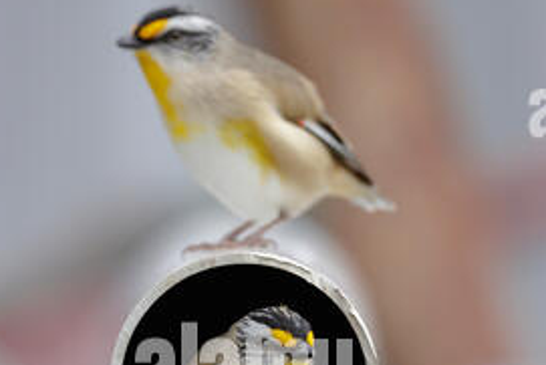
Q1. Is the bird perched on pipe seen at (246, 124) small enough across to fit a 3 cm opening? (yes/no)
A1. No.

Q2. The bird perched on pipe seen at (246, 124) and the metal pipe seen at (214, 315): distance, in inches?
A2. Around 2.7 in.

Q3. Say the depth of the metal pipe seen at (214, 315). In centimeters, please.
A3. Around 63.1 cm.

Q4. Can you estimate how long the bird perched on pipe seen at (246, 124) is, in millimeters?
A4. Around 98 mm.

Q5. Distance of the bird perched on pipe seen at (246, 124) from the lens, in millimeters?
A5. Around 597 mm.

